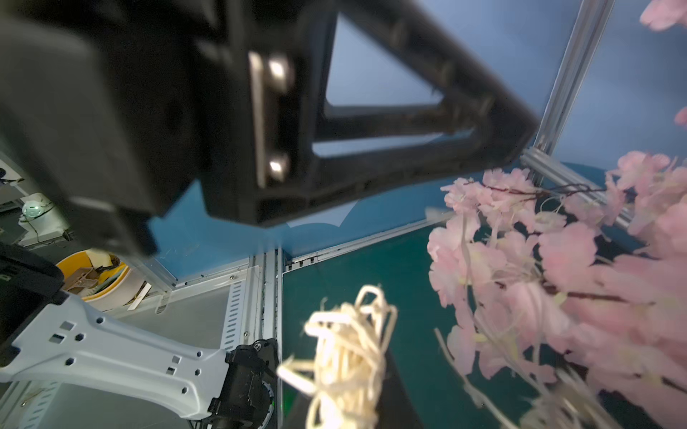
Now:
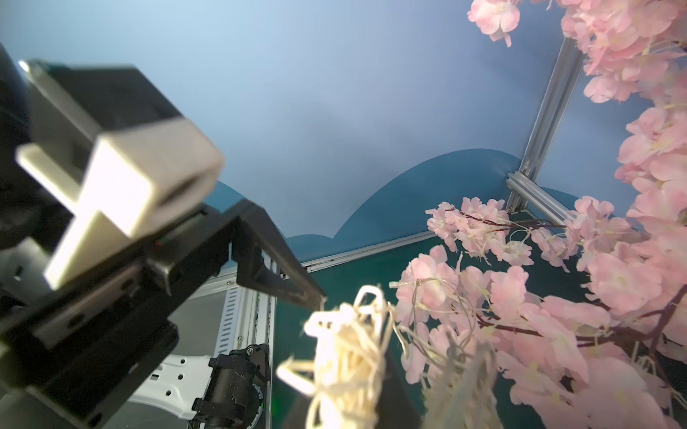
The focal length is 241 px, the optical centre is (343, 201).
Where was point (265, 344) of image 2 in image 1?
[273, 339]
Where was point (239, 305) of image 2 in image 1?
[244, 299]
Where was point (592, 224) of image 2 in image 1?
[649, 178]
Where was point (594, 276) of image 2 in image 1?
[665, 233]
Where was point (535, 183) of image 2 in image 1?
[552, 158]
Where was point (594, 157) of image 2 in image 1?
[620, 123]
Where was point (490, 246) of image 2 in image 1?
[519, 217]
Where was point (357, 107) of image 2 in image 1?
[362, 79]
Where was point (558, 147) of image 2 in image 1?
[577, 116]
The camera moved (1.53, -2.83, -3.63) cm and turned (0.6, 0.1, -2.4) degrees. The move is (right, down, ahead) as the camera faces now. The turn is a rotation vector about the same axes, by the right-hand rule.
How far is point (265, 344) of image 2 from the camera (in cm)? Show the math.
Same point in image 1: (273, 339)
Lens distortion: small, but non-square pixels can throw off triangulation
Depth by eye ≈ 51.7 cm
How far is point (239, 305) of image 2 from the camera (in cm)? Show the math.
Same point in image 1: (244, 299)
Lens distortion: small, but non-square pixels can throw off triangulation
Depth by eye ≈ 61.0 cm
